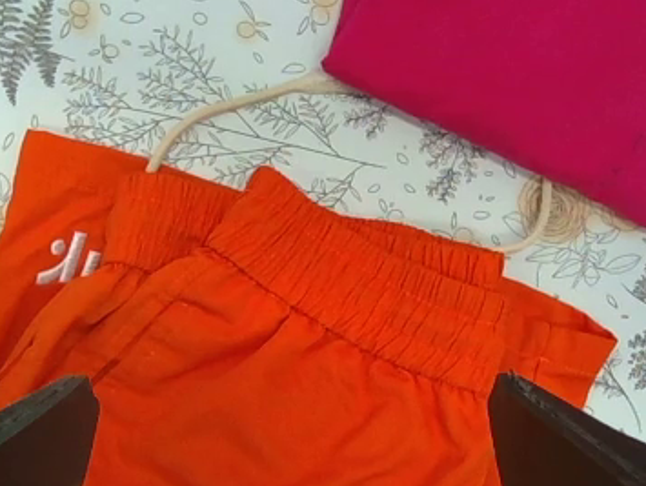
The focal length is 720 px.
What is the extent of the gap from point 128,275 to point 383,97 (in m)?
0.147

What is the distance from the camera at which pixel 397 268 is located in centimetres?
33.1

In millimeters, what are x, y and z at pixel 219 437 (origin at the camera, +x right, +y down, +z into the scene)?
(-46, 86, 308)

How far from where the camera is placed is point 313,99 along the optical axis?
357mm

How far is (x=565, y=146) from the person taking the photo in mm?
357

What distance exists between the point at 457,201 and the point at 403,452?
13.0 cm

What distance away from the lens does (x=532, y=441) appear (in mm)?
123

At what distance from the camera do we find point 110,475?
0.309m

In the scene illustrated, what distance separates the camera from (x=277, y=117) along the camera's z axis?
354 mm

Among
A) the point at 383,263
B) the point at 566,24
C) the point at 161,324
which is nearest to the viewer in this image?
the point at 161,324

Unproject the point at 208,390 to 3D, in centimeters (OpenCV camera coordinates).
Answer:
(-5.1, 6.5, 31.2)

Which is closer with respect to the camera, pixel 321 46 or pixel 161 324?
pixel 161 324

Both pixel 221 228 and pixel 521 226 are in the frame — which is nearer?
pixel 221 228

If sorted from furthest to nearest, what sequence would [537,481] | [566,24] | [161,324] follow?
1. [566,24]
2. [161,324]
3. [537,481]

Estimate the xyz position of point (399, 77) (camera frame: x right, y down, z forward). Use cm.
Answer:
(3.6, -7.8, 34.6)

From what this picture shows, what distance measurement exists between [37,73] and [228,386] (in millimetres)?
172

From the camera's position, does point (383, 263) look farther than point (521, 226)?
No

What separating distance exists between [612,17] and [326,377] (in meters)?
0.224

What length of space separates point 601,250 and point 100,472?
10.78 inches

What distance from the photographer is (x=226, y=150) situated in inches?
13.77

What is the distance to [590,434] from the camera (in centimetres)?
10.6

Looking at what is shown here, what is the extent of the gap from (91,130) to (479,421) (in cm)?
22.6

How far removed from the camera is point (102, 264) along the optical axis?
304mm
